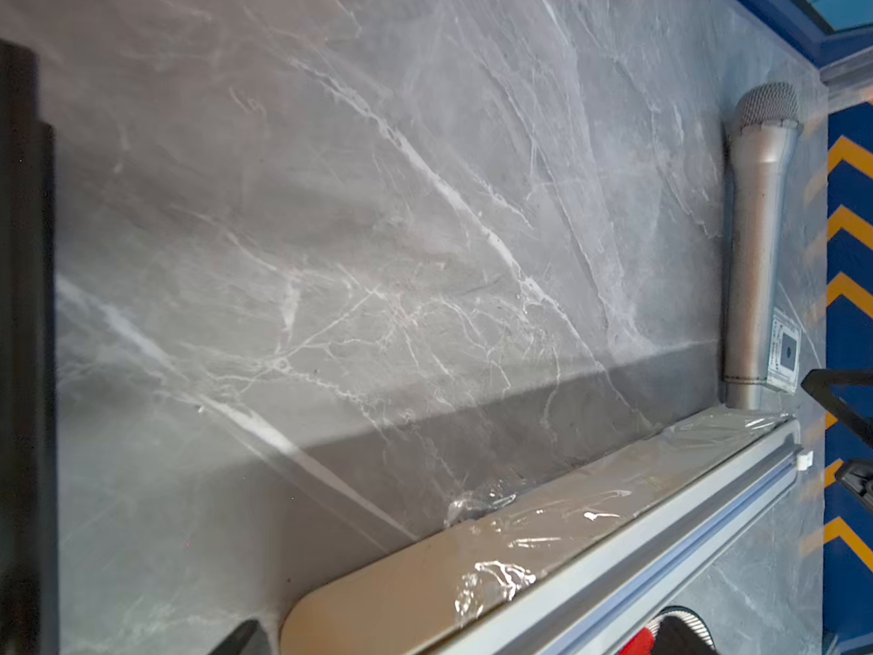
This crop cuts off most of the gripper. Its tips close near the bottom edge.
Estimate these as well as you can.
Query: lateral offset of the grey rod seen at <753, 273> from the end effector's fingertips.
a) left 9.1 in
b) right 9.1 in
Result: b) right 9.1 in
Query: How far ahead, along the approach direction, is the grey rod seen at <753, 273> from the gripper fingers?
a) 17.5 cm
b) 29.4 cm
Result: b) 29.4 cm
